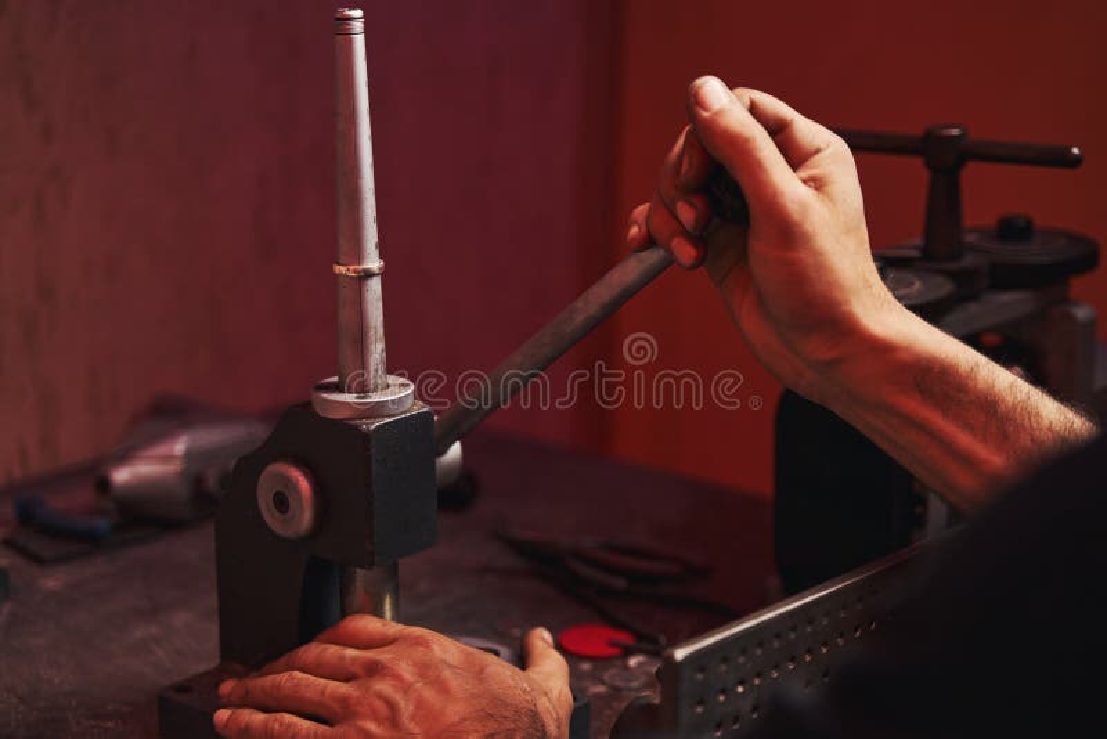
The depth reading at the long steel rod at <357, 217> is 4.0 feet.
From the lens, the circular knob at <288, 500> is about 4.1 feet away.
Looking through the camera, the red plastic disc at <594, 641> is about 4.8 feet away.
